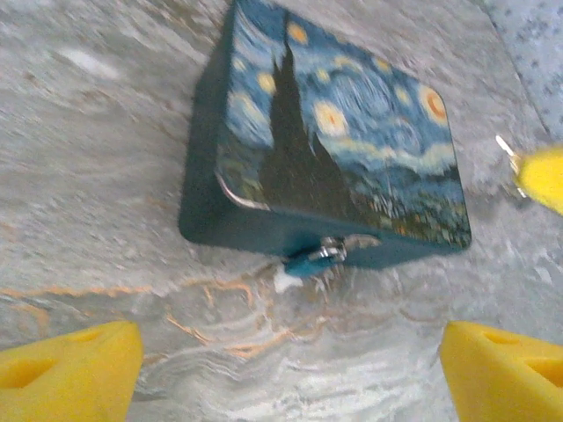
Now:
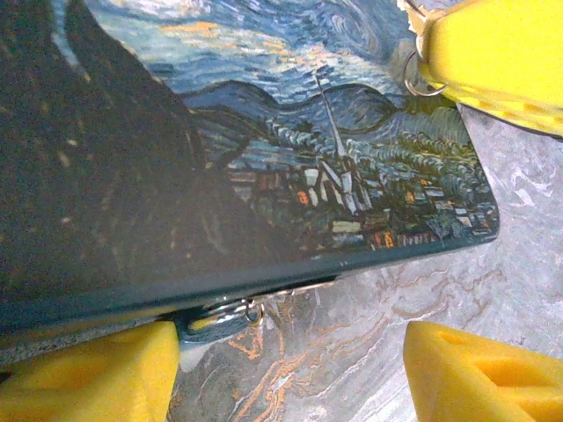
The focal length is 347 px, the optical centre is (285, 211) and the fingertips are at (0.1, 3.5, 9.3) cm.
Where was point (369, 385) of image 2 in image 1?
[372, 345]
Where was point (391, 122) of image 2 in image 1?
[416, 185]
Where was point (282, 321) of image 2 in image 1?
[329, 289]
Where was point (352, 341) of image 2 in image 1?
[367, 316]
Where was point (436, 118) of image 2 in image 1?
[443, 187]
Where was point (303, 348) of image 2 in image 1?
[338, 307]
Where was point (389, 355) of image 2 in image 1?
[390, 335]
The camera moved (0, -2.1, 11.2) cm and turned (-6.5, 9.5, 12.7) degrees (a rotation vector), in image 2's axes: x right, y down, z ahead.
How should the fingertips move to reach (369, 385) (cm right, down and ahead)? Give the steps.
In image 1: (372, 345)
Lens distortion: small
With the camera's turn undone = (372, 345) rotated by (6.5, -9.5, -12.7) degrees = (332, 284)
Disparity in y = 284 − 385 = -101 px
Pixels from centre = 284 − 211 = 73 px
Depth = (focal length × move down − pixels from centre × move ahead) ÷ disparity = (347 × (-2.1) − 73 × 11.2) ÷ (-101) = (-728.7 − 817.6) ÷ (-101) = -1546.3 ÷ (-101) = 15.3 cm
Right of the camera = (x − centre x) × depth ÷ focal length = (369 − 285) × 15.3 ÷ 347 = 3.7 cm
Down from the camera = (y − centre y) × depth ÷ focal length = (385 − 211) × 15.3 ÷ 347 = 7.7 cm
Offset = (right, down, depth) − fingertips = (3.7, 7.7, 15.3) − (0.1, 3.5, 9.3) = (3.6, 4.2, 6.0) cm
Would the fingertips close on that exact spot? no
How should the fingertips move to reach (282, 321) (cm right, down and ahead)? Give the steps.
In image 1: (329, 289)
Lens distortion: small
With the camera's turn undone = (329, 289) rotated by (6.5, -9.5, -12.7) degrees = (283, 243)
Disparity in y = 243 − 321 = -78 px
Pixels from centre = 243 − 211 = 32 px
Depth = (focal length × move down − pixels from centre × move ahead) ÷ disparity = (347 × (-2.1) − 32 × 11.2) ÷ (-78) = (-728.7 − 358.4) ÷ (-78) = -1087.1 ÷ (-78) = 13.9 cm
Right of the camera = (x − centre x) × depth ÷ focal length = (282 − 285) × 13.9 ÷ 347 = -0.1 cm
Down from the camera = (y − centre y) × depth ÷ focal length = (321 − 211) × 13.9 ÷ 347 = 4.4 cm
Offset = (right, down, depth) − fingertips = (-0.1, 4.4, 13.9) − (0.1, 3.5, 9.3) = (-0.2, 0.9, 4.6) cm
Would the fingertips close on that exact spot? no
